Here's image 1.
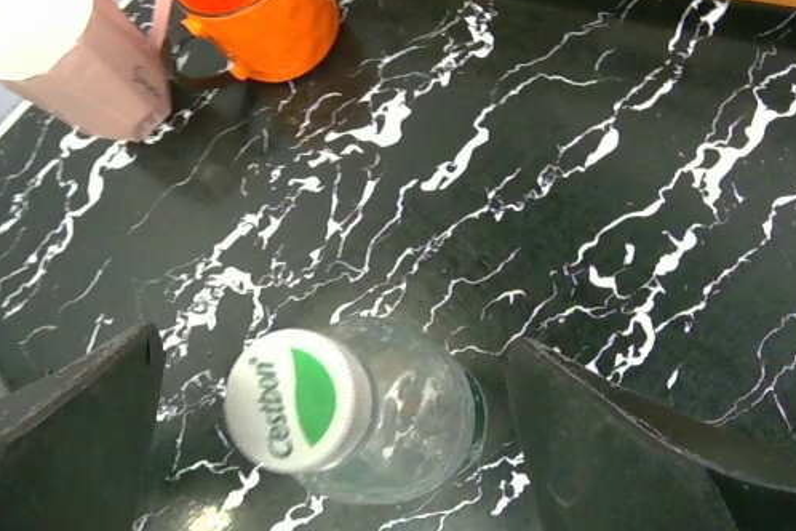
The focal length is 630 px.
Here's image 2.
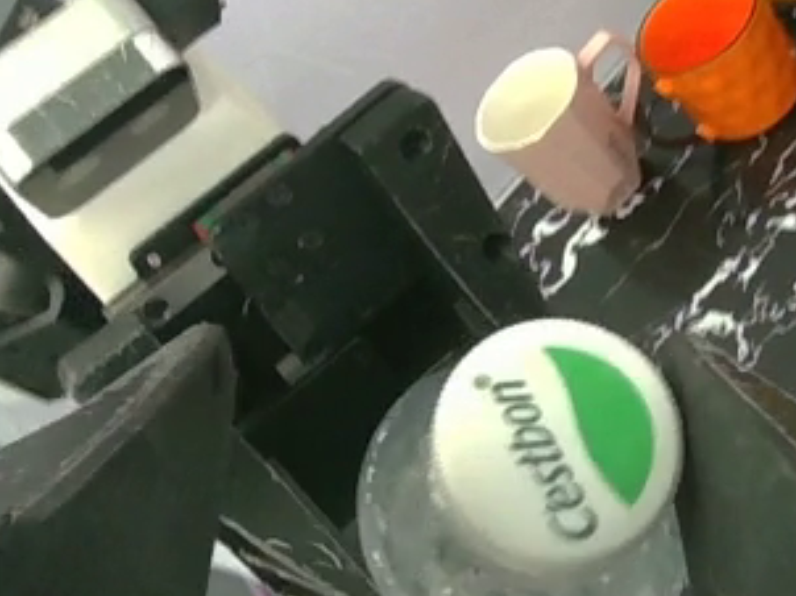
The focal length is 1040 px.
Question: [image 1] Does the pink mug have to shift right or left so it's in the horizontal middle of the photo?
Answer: Right

